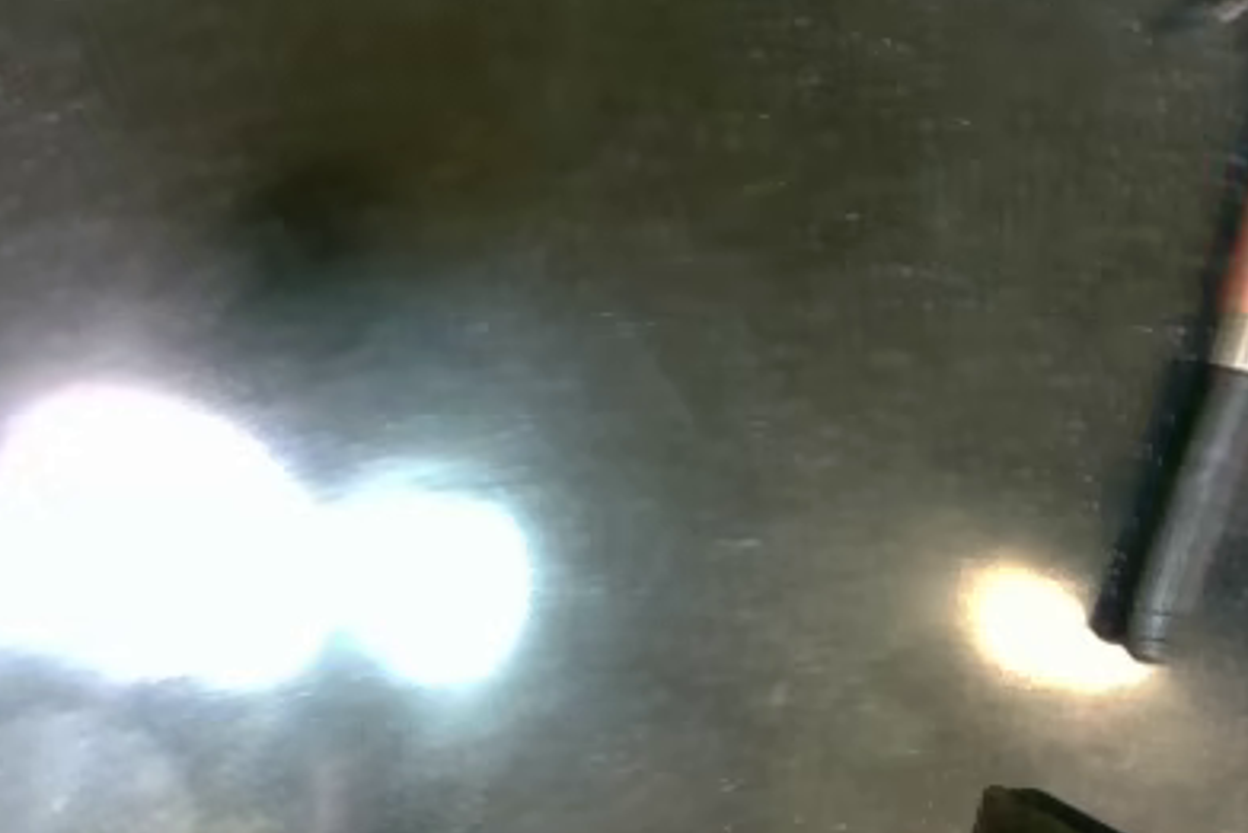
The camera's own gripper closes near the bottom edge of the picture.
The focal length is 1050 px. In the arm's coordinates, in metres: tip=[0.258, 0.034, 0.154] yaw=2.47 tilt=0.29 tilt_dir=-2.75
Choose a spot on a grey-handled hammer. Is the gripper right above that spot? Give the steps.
Grey-handled hammer: pixel (1246, 320)
Going straight down, the gripper lands at: (402, 462)
Gap right in the picture ≈ 0.218 m
Gap up in the picture ≈ 0.034 m
Picture right, in the arm's axes = (cos(yaw), sin(yaw)) = (cos(2.47), sin(2.47)) = (-0.783, 0.622)
Picture up, in the arm's axes = (-sin(yaw), cos(yaw)) = (-0.622, -0.783)
Move = gap right * picture right + gap up * picture up = 0.218 * (-0.783, 0.622) + 0.034 * (-0.622, -0.783) = (-0.192, 0.109) m
Target = tip + move = (0.258, 0.034) + (-0.192, 0.109) = (0.066, 0.143) m
Length of the move = sqrt((-0.192)^2 + 0.109^2) = 0.221 m
Lined up (within 0.02 m)? 0.221 >= 0.02, so no
